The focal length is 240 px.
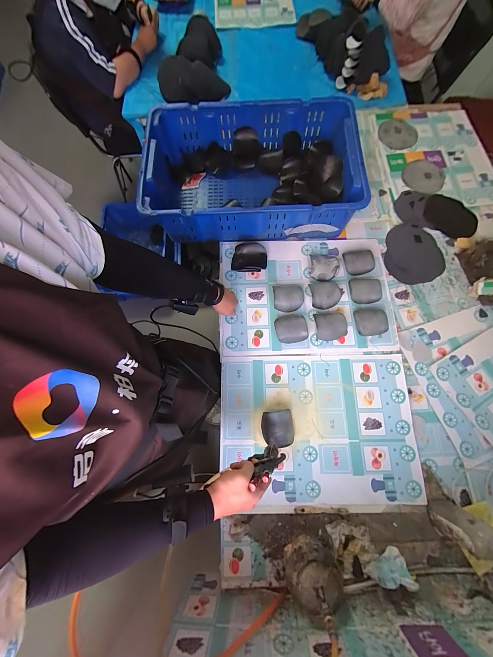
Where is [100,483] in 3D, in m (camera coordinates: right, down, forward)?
(-0.206, 0.219, 0.336)

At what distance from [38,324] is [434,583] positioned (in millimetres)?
961

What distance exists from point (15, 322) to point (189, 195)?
869 mm

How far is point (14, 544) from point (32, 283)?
23.4cm

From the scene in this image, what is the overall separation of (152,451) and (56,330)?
28.2 cm

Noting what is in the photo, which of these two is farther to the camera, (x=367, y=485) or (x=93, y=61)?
(x=93, y=61)

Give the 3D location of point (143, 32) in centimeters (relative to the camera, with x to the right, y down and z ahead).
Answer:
(-52.2, -150.1, 120.7)

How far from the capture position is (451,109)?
107.8 centimetres

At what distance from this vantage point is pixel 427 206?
0.867 metres

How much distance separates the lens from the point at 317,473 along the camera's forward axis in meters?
0.646

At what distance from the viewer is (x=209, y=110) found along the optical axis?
0.833 meters

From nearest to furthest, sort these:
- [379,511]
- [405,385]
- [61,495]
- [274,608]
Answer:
[61,495] → [274,608] → [379,511] → [405,385]

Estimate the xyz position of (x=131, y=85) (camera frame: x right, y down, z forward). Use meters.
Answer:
(-0.544, -1.154, 1.130)

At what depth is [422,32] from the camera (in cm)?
125.8

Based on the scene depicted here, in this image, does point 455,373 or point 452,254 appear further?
point 452,254

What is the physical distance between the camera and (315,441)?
2.180 ft

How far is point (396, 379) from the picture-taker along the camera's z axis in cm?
70.6

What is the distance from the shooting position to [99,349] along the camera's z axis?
0.276 meters

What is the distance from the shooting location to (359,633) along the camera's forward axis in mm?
481

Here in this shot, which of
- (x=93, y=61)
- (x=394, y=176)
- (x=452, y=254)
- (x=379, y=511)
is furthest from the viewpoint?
(x=93, y=61)

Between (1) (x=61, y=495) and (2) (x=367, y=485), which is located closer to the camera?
(1) (x=61, y=495)

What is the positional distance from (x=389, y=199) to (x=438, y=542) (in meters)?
1.056

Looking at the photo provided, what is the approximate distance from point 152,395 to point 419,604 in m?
0.762
